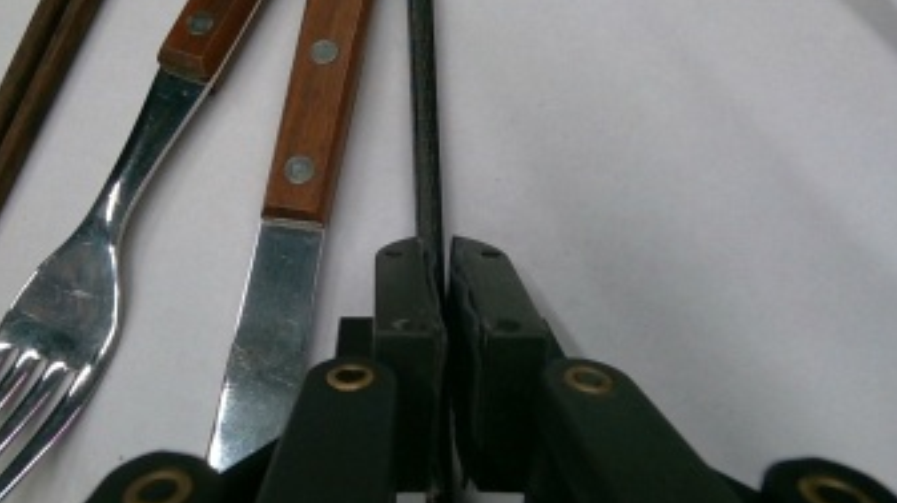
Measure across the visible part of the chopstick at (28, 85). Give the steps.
Physical size ≈ 1.2 cm
Endpoints: (7, 75), (55, 98)
Apparent size = √((55 − 7)² + (98 − 75)²) = 53 px
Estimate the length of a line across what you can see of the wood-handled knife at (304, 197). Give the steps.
Physical size ≈ 1.2 cm
Endpoints: (268, 189), (330, 203)
Apparent size = √((330 − 268)² + (203 − 189)²) = 64 px
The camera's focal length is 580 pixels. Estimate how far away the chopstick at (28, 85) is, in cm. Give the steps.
Depth = focal length × physical size ÷ apparent size = 580 × 1.2 ÷ 53 = 13.1 cm
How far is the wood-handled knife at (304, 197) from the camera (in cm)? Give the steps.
Depth = focal length × physical size ÷ apparent size = 580 × 1.2 ÷ 64 = 10.9 cm
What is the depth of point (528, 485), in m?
0.074
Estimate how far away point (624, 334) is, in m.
0.105
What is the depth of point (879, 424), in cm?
9.7
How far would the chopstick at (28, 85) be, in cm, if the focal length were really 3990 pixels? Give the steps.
Depth = focal length × physical size ÷ apparent size = 3990 × 1.2 ÷ 53 = 90.3 cm
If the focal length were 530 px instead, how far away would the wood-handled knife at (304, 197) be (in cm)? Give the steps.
Depth = focal length × physical size ÷ apparent size = 530 × 1.2 ÷ 64 = 9.9 cm
